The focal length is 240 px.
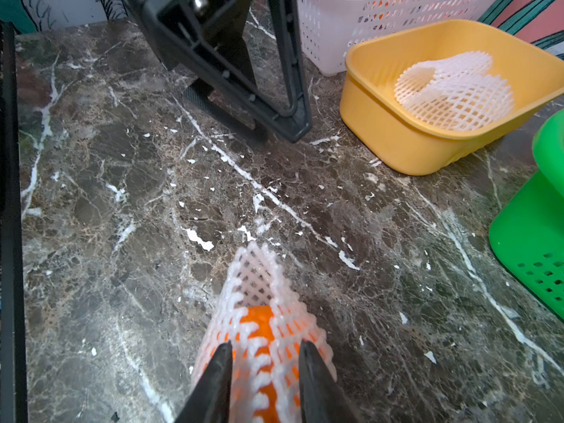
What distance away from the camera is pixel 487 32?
34.5cm

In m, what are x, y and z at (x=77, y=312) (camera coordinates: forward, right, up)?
(0.168, -0.158, -0.072)

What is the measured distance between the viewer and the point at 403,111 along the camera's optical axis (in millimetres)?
226

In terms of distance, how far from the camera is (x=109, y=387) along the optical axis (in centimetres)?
14.8

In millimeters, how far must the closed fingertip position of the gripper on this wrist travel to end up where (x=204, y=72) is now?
112

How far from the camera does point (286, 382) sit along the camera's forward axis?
0.093 meters

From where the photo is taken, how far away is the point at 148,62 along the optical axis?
0.354m

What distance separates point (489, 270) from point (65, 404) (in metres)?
0.345

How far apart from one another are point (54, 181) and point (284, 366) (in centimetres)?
28.3

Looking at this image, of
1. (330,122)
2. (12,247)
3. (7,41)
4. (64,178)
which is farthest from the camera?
(7,41)

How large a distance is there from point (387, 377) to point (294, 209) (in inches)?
5.67

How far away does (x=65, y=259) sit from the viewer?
18.8 cm

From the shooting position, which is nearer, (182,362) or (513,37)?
(182,362)

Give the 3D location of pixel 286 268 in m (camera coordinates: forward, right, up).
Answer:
(0.206, 0.003, -0.046)

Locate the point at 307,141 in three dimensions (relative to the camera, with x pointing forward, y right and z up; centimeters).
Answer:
(29.4, 3.0, 7.9)

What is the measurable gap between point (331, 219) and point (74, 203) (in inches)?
9.91

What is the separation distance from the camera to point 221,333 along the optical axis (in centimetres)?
11.2

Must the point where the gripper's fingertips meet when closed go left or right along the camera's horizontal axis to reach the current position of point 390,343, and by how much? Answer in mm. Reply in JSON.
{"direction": "right", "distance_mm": 89}

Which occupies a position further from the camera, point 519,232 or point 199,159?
point 199,159

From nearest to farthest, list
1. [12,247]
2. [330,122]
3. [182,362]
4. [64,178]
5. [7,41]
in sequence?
[182,362]
[12,247]
[64,178]
[330,122]
[7,41]

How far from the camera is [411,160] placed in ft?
0.833

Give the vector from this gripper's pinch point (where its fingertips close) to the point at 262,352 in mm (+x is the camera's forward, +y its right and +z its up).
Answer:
(5, -1, -3)

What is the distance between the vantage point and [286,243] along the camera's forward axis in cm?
21.9

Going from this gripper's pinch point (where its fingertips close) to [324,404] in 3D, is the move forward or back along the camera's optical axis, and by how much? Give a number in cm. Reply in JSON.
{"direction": "back", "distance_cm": 3.1}

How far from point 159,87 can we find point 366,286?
35.1 centimetres

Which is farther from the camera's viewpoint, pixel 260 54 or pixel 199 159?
pixel 260 54

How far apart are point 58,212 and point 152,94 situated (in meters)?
0.187
